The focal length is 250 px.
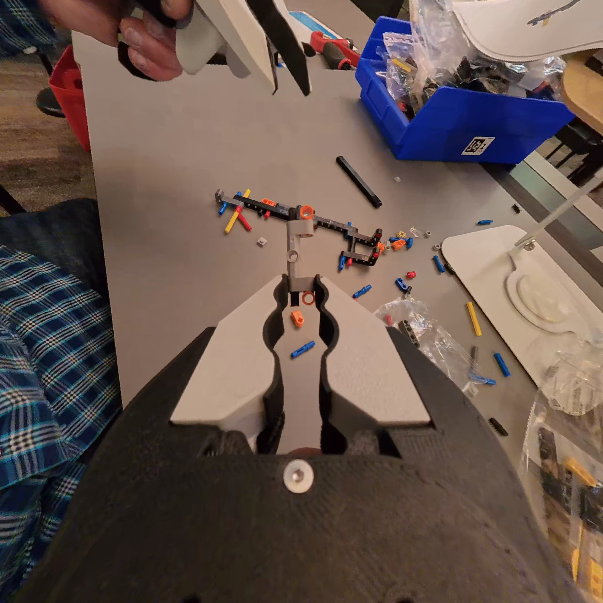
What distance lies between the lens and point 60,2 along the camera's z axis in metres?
0.18

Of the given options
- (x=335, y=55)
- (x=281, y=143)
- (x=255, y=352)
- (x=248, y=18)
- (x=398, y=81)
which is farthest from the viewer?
(x=335, y=55)

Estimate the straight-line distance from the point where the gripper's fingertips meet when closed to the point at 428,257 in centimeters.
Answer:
22.8

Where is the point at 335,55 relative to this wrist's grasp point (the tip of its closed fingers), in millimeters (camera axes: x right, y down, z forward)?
(71, -501, 377)

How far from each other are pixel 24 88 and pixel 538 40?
2.24 meters

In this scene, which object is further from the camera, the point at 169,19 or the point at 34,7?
the point at 34,7

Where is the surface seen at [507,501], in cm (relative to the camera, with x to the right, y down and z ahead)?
(4.0, 3.9, 5.0)

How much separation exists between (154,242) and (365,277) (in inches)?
8.75

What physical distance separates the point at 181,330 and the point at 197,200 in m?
0.16

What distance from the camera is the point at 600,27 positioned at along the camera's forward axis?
19.9 centimetres

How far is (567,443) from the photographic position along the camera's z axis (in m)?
0.23

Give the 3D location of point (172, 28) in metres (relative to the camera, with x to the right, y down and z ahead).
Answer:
(-0.086, -0.183, 0.170)

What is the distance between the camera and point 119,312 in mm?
214

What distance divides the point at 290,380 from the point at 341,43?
0.74m

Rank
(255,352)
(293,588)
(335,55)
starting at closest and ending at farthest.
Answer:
(293,588) < (255,352) < (335,55)

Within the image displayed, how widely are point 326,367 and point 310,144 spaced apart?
396mm

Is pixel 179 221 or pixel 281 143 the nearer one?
pixel 179 221

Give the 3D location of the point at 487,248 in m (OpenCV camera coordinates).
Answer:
(0.248, -0.071, 0.337)

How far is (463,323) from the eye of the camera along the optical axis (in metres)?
0.28

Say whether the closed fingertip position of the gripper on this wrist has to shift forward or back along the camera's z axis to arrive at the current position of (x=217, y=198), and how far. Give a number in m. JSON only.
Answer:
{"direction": "forward", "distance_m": 0.132}

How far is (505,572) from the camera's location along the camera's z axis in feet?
0.13

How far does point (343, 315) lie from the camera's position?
10.0cm

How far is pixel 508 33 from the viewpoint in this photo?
28.7 cm

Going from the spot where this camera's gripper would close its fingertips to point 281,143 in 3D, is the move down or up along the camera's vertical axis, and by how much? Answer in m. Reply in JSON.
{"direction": "up", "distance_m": 0.215}

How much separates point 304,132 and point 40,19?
0.29m

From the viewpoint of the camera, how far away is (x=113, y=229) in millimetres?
251

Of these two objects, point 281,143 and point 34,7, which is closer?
point 34,7
